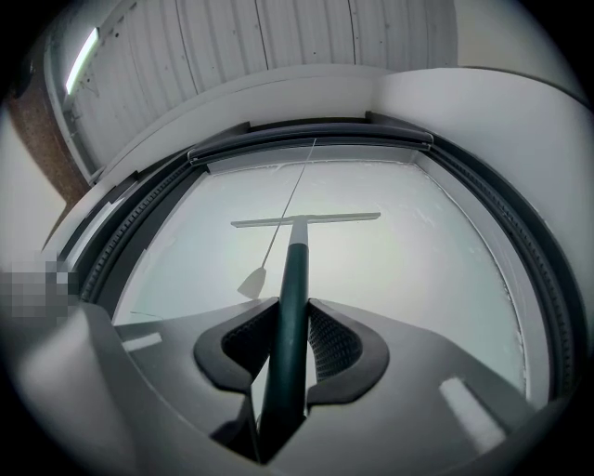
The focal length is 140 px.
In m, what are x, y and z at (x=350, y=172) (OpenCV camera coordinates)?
(0.140, -0.164, 0.349)

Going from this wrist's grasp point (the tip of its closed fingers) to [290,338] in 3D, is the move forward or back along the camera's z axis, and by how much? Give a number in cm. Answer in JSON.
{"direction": "back", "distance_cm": 2.6}

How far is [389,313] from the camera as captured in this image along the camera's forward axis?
133mm

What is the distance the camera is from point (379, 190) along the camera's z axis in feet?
0.941

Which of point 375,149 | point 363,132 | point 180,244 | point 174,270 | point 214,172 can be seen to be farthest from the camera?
point 214,172

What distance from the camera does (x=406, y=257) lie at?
0.575 feet

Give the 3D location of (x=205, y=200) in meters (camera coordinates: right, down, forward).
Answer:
(-0.251, -0.091, 0.339)

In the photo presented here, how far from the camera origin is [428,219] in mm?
216

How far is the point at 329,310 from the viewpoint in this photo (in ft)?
0.273

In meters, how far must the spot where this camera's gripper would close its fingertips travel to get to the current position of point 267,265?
0.095

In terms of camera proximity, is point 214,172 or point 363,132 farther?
point 214,172

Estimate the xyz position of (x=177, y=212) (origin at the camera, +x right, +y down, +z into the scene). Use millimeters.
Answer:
(-335, -59, 321)

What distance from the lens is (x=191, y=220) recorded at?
0.286 m

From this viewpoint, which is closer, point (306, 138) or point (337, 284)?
point (337, 284)

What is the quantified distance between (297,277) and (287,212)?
0.575 ft

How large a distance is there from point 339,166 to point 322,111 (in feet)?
2.591

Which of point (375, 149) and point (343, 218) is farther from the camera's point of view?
point (375, 149)

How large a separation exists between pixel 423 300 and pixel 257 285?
21.3cm

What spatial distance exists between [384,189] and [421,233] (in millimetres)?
138

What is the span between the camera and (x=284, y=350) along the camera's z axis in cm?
7.4

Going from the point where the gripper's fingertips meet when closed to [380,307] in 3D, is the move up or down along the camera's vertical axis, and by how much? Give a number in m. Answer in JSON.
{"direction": "down", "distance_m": 0.033}

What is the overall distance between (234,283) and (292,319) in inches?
4.84

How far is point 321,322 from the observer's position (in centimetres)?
8.3

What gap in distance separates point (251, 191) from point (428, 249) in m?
0.382

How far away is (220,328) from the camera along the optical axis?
57 millimetres

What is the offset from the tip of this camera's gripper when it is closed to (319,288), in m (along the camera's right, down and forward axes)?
(0.034, 0.014, 0.059)

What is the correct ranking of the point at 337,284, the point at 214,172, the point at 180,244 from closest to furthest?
1. the point at 337,284
2. the point at 180,244
3. the point at 214,172
